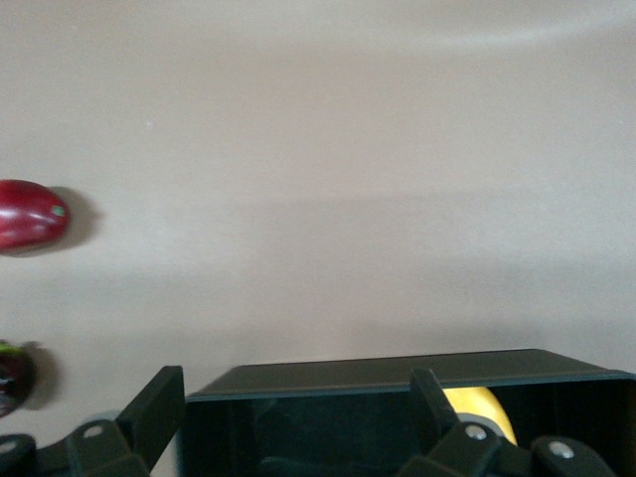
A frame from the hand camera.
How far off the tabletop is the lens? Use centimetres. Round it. 36 cm
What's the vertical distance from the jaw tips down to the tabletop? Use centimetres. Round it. 20 cm
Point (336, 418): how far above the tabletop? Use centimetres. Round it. 0 cm
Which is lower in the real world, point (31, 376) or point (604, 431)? point (31, 376)
